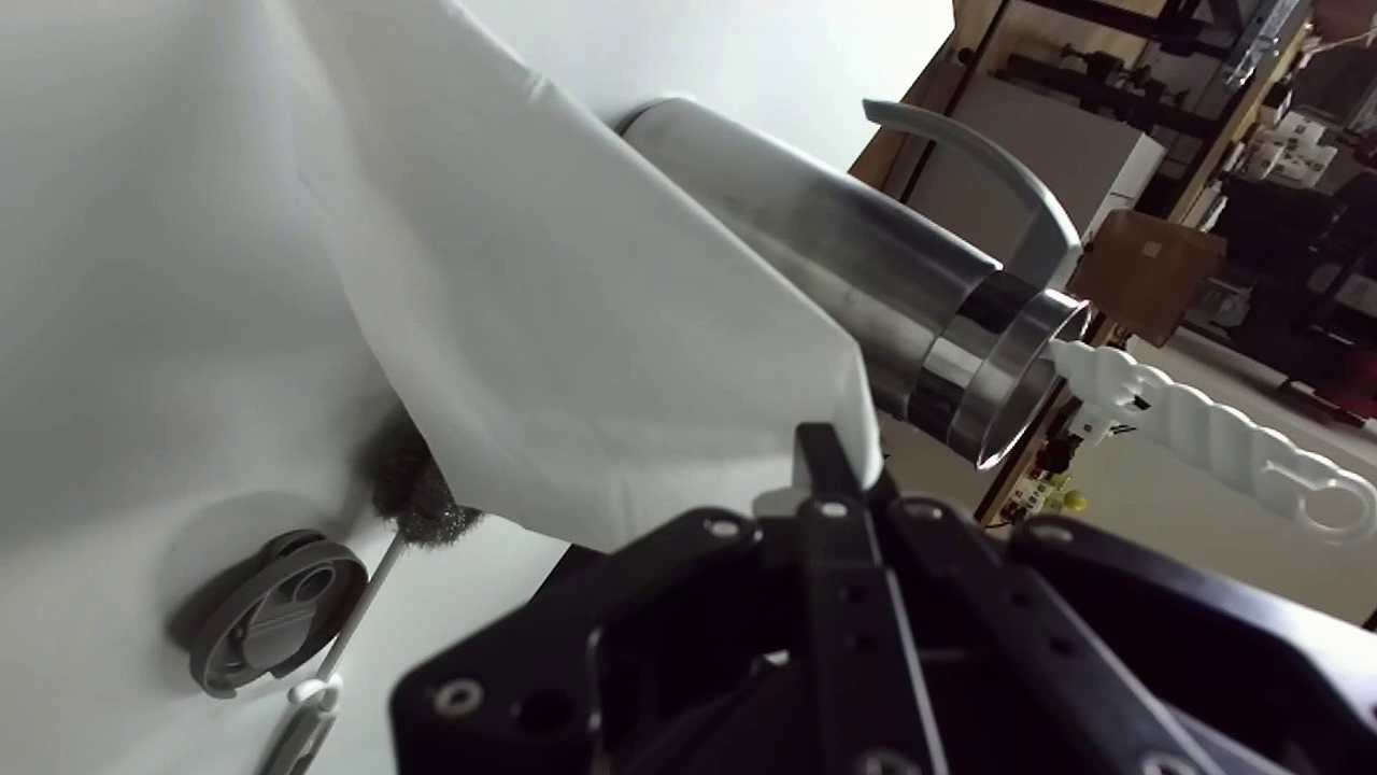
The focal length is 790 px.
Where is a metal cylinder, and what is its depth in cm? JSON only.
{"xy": [949, 321], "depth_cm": 31.7}
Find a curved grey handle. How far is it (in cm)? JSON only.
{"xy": [1049, 243], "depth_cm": 32.1}
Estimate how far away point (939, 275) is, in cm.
32.7
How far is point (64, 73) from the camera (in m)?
0.230
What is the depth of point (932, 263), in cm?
33.1
